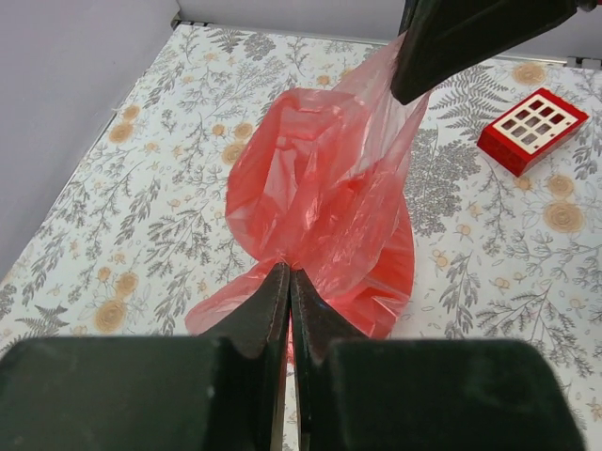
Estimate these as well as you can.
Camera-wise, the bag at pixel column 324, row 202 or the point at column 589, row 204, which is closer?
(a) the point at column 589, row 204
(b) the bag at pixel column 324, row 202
b
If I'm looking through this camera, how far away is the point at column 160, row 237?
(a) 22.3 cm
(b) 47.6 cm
b
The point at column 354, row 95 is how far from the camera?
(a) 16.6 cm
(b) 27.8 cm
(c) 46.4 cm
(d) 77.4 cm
a
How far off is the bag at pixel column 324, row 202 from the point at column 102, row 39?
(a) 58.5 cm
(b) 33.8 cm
a
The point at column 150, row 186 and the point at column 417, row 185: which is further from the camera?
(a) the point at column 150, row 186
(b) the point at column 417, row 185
a
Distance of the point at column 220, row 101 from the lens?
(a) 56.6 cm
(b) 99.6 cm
a
